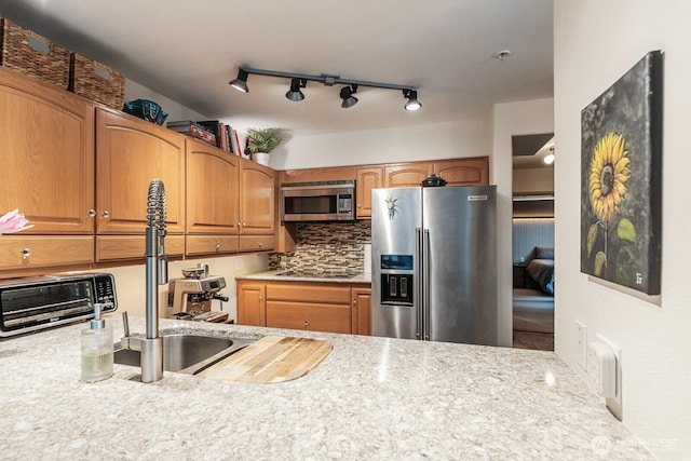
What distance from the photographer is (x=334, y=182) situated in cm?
340

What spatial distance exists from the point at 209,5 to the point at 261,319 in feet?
8.26

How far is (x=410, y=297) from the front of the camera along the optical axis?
2686mm

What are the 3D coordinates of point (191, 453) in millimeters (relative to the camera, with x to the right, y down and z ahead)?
(-284, 413, 613)

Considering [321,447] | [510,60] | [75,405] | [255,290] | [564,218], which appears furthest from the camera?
[255,290]

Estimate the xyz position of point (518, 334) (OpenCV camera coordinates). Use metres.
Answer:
(2.07, 1.24, 3.96)

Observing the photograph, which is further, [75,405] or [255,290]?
[255,290]

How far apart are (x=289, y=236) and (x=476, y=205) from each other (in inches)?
77.2

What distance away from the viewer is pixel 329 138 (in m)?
3.54

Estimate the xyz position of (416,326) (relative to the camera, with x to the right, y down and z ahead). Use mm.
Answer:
(564, 767, 2646)

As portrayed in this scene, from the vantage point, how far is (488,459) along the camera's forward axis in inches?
23.2

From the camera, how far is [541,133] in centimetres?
271

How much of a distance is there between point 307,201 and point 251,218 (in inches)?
26.8

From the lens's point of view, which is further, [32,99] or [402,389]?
[32,99]

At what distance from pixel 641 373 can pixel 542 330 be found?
12.8ft

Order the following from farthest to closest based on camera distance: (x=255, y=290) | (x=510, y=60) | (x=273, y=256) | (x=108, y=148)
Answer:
(x=273, y=256) → (x=255, y=290) → (x=510, y=60) → (x=108, y=148)

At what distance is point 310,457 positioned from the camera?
60 centimetres

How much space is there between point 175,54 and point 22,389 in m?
1.81

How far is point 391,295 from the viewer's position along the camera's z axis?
274 centimetres

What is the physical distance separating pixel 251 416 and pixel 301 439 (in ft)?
0.50

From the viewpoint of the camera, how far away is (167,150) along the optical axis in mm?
2072

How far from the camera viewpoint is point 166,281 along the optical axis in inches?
36.2

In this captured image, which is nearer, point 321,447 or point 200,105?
point 321,447
